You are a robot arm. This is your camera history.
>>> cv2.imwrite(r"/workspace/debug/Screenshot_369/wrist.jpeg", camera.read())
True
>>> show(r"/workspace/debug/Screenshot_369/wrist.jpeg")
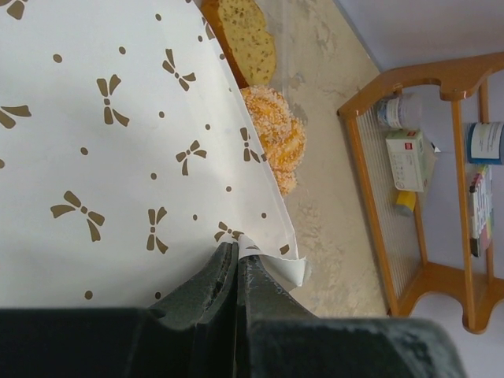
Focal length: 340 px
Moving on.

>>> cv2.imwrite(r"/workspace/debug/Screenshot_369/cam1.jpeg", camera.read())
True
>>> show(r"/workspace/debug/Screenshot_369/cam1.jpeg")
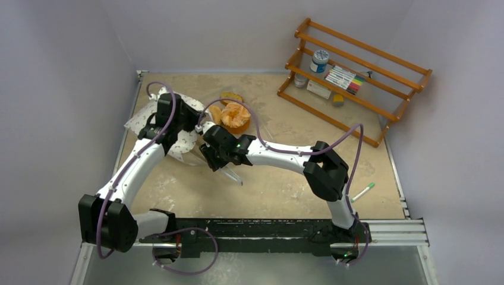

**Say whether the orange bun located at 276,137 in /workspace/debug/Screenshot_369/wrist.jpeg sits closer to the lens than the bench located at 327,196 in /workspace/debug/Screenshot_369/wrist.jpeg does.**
yes

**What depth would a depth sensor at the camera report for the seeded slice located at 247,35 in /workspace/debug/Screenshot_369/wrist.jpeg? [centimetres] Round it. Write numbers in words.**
thirty-six centimetres

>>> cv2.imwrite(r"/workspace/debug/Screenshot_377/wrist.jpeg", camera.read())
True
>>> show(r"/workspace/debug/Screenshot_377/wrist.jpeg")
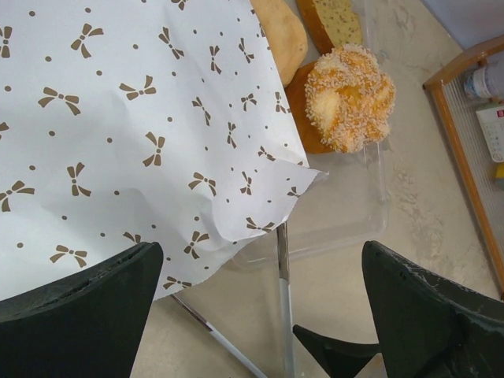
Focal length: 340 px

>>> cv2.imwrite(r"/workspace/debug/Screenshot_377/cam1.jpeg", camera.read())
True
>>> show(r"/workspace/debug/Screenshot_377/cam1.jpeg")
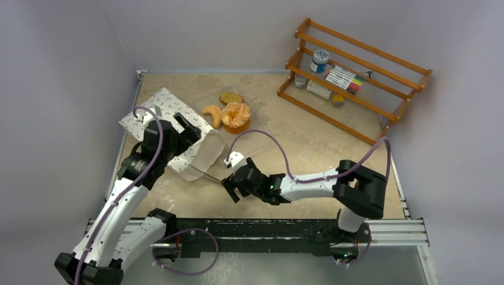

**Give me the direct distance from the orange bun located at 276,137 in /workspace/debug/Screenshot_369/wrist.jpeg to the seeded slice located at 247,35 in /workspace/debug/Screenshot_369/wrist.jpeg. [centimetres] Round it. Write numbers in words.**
twelve centimetres

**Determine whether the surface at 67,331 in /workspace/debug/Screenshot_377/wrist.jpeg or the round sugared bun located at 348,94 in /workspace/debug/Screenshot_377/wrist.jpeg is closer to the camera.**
the surface at 67,331 in /workspace/debug/Screenshot_377/wrist.jpeg

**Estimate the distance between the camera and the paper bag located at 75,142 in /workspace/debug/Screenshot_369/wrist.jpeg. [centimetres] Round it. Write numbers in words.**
twelve centimetres

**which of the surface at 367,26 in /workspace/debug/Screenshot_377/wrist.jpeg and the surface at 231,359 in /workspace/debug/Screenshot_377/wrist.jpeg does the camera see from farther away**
the surface at 367,26 in /workspace/debug/Screenshot_377/wrist.jpeg

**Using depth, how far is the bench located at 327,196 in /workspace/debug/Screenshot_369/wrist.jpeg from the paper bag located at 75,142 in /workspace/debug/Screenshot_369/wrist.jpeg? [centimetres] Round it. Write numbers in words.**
forty-five centimetres

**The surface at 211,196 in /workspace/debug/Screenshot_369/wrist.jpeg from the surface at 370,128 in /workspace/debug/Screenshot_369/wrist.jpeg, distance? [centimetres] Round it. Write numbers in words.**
forty-nine centimetres

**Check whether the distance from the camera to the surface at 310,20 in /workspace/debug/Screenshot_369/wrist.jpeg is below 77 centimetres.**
yes

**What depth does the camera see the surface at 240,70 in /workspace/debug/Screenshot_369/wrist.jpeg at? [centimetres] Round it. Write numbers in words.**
thirty-six centimetres

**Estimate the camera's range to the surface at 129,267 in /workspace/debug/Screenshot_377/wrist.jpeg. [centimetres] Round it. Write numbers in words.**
twelve centimetres

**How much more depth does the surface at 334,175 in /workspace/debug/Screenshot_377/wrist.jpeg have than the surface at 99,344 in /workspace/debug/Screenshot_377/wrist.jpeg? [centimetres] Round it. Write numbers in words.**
thirty-four centimetres

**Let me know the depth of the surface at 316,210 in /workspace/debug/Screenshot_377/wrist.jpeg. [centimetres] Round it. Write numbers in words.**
forty-three centimetres

